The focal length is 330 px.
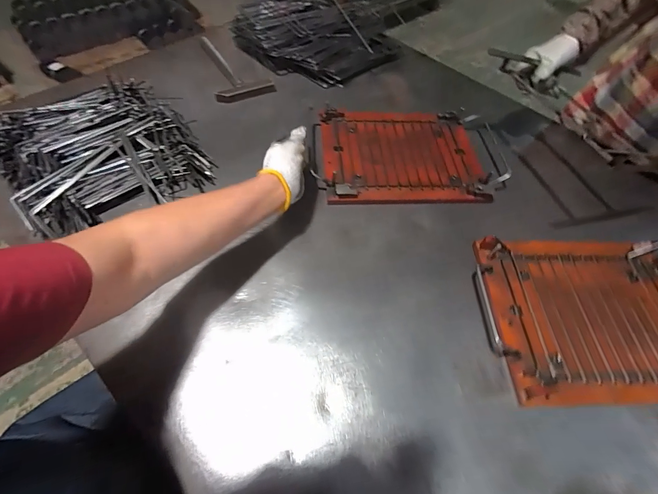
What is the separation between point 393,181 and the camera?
0.60 m

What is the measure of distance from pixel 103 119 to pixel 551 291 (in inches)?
30.99

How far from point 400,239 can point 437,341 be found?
0.17 m

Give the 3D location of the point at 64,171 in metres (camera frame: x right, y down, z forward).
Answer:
(-0.416, -0.119, 0.518)

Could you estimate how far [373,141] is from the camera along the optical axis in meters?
0.64

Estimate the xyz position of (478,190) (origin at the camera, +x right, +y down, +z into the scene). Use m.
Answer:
(0.262, -0.098, 0.574)

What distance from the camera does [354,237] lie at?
0.54 meters

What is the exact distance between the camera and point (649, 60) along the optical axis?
0.56 meters

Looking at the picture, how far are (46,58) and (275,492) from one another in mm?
2302

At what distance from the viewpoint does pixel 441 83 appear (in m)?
0.79

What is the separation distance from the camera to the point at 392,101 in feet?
2.46

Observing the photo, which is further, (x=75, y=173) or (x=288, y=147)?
(x=75, y=173)

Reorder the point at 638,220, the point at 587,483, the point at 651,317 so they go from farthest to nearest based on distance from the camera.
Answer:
1. the point at 638,220
2. the point at 651,317
3. the point at 587,483

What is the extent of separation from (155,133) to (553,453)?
0.75 m

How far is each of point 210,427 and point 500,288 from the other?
440 mm

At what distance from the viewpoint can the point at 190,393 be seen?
0.41 metres

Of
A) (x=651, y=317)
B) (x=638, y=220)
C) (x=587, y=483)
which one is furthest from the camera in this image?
(x=638, y=220)

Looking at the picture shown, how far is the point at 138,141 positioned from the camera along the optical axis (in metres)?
0.55

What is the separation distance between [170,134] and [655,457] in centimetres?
83.9

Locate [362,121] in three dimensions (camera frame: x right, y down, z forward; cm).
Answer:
(7.0, -26.0, 67.9)

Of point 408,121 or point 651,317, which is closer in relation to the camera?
point 651,317

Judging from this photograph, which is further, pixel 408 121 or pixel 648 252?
pixel 408 121

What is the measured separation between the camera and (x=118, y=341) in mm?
442
